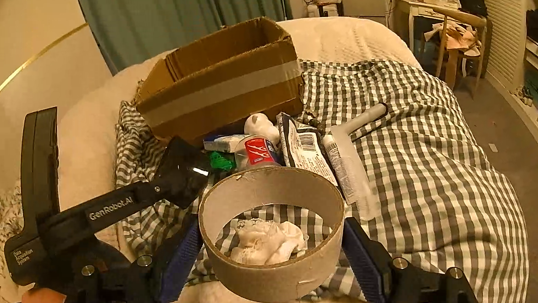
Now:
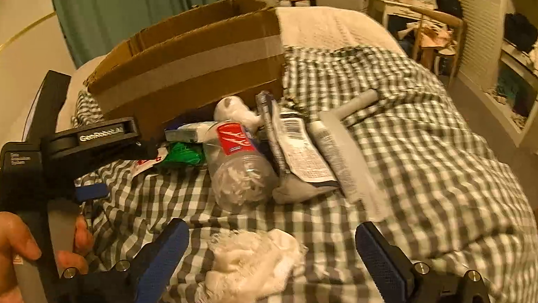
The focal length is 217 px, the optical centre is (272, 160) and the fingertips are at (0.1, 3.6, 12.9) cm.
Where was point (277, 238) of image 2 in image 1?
[286, 228]
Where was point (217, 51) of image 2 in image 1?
[244, 77]
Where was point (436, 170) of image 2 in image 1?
[424, 179]
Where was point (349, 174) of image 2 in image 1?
[349, 181]
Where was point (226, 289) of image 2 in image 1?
[244, 257]
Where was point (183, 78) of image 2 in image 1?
[217, 100]
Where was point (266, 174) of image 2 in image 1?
[281, 180]
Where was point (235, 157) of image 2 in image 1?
[258, 167]
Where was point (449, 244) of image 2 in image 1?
[424, 244]
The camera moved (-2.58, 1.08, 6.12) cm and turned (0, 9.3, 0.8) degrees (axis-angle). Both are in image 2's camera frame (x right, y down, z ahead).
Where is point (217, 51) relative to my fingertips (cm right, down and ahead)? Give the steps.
Match in image 1: (244, 77)
Lens distortion: too large to triangulate
Depth ≈ 23.7 cm
Right of the camera ≈ -6.9 cm
Down from the camera ≈ -13.5 cm
From the fingertips = (right, down, depth) − fingertips = (-6.9, -13.5, 23.7) − (0.1, 3.6, 12.9) = (-7.0, -17.1, 10.8) cm
Between the fingers? no
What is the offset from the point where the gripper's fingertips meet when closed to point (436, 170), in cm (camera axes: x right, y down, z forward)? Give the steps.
Match in image 1: (424, 179)
Lens distortion: too large to triangulate
Depth ≈ 18.2 cm
Right of the camera ≈ 17.4 cm
Down from the camera ≈ 1.1 cm
From the fingertips = (right, down, depth) − fingertips = (17.4, 1.1, 18.2) − (0.1, 3.6, 12.9) = (17.3, -2.5, 5.3) cm
Between the fingers? no
